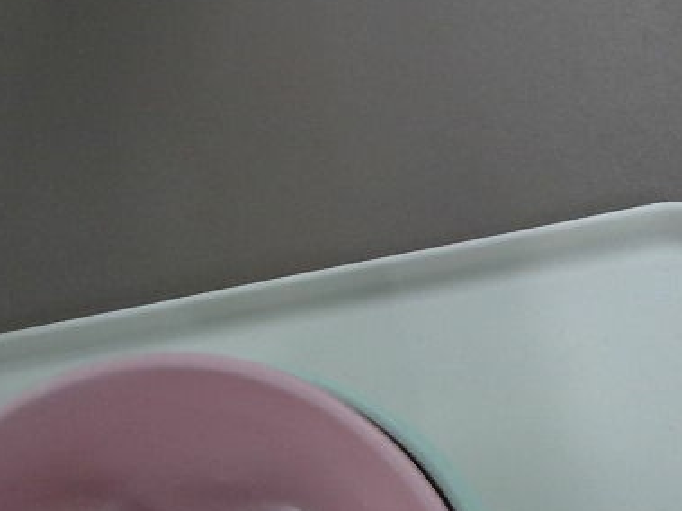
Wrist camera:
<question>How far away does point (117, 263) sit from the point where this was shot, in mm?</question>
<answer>307 mm</answer>
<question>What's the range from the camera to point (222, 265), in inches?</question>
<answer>11.8 in</answer>
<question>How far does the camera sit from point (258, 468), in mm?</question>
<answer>219 mm</answer>
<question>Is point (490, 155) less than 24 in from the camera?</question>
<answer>Yes</answer>
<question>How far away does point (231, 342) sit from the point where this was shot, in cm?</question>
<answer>28.9 cm</answer>
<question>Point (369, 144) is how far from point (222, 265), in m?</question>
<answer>0.067 m</answer>
